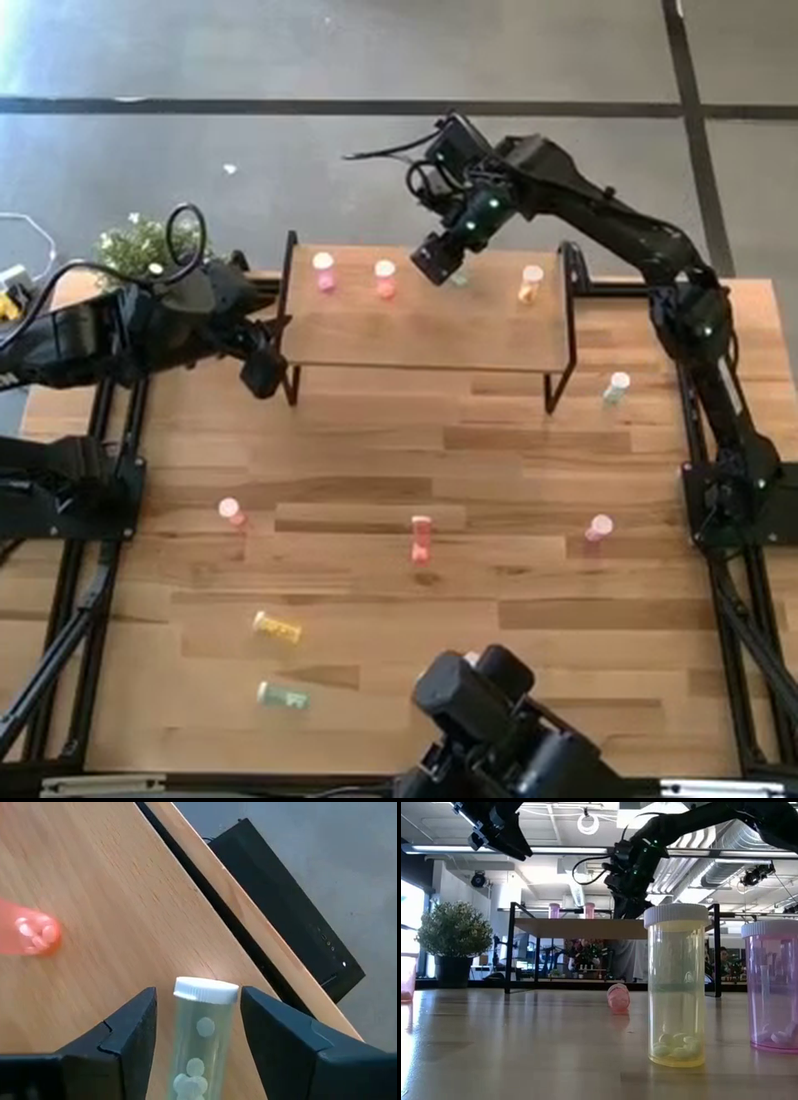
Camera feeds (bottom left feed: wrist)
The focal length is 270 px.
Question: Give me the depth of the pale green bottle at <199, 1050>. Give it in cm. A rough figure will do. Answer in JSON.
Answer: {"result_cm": 11}

